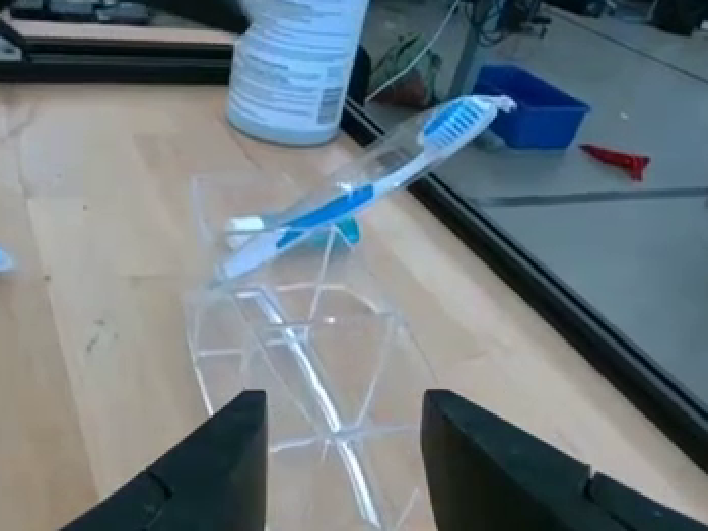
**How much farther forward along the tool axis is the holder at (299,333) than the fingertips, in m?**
Roughly 0.252 m ahead of the tips.

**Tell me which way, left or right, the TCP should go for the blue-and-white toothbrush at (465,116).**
Right!

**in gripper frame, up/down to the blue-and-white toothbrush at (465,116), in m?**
Go 0.034 m up.

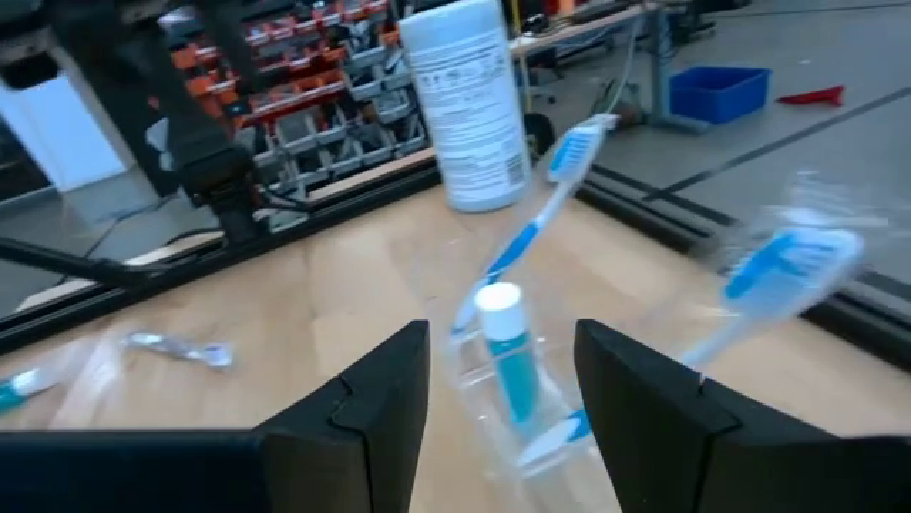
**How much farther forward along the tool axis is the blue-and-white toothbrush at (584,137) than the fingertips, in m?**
Roughly 0.120 m ahead of the tips.

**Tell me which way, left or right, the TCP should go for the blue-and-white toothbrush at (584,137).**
Right!

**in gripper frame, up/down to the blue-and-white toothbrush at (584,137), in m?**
Go 0.034 m up.

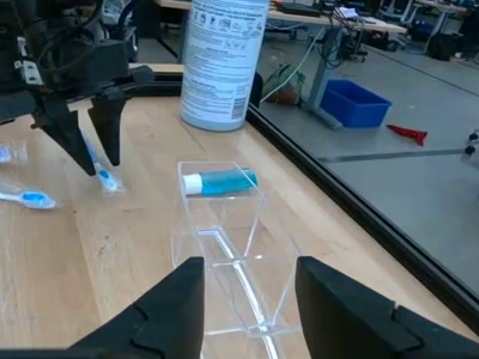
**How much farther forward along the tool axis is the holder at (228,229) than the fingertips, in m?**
Roughly 0.269 m ahead of the tips.

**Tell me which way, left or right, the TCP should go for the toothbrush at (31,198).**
Left!

